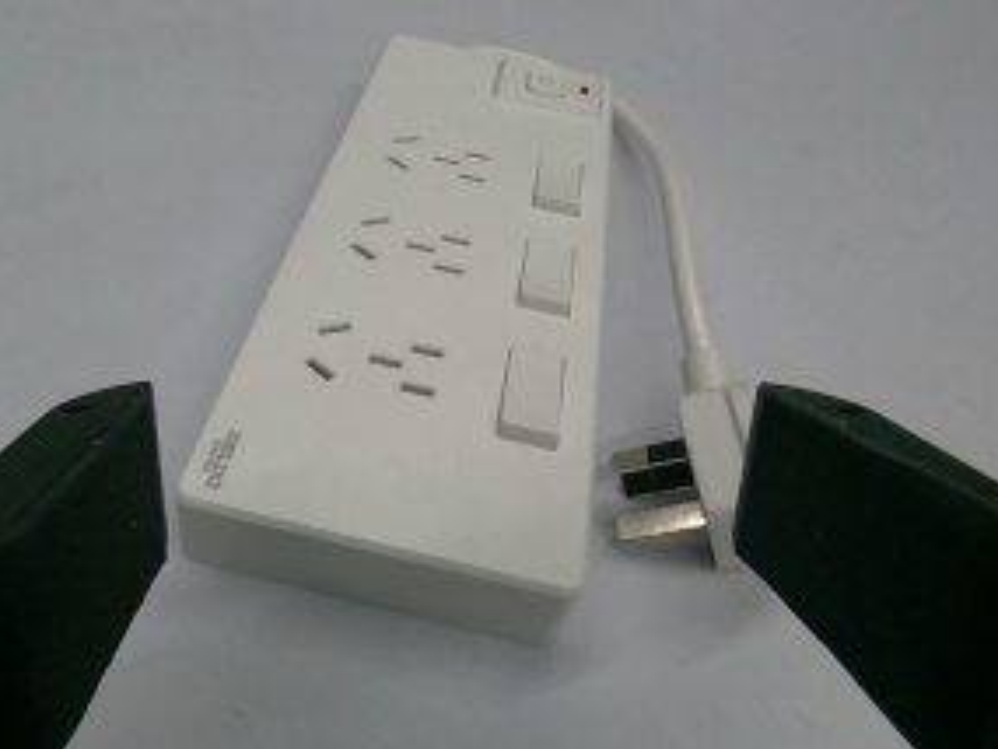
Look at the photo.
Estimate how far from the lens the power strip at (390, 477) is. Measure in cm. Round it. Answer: 16
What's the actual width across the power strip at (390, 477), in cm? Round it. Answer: 8
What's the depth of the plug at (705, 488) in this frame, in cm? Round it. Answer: 16
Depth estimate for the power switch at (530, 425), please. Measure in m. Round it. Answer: 0.17
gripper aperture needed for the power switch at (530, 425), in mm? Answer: 15
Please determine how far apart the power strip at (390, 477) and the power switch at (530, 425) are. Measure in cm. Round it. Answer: 3
